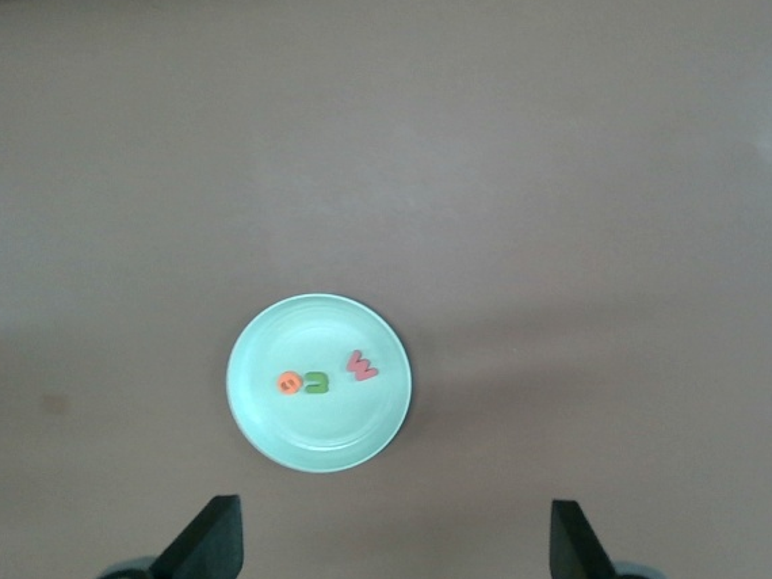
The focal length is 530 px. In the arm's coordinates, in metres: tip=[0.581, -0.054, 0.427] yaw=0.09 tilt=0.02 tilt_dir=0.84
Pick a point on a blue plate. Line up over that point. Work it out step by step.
Blue plate: pixel (318, 370)
Going straight down, the gripper lands at: (417, 332)
Gap right in the picture ~ -0.110 m
Gap up in the picture ~ -0.041 m
Picture right, in the arm's axes = (cos(yaw), sin(yaw)) = (cos(0.09), sin(0.09)) = (0.996, 0.090)
Picture up, in the arm's axes = (-sin(yaw), cos(yaw)) = (-0.090, 0.996)
Move = gap right * picture right + gap up * picture up = -0.110 * (0.996, 0.090) + (-0.041) * (-0.090, 0.996) = (-0.106, -0.051) m
New position = tip + move = (0.581, -0.054) + (-0.106, -0.051) = (0.475, -0.105) m
Length of the move = sqrt((-0.106)**2 + (-0.051)**2) = 0.118 m
Already lined up (within 0.02 m)? 0.118 >= 0.02, so no
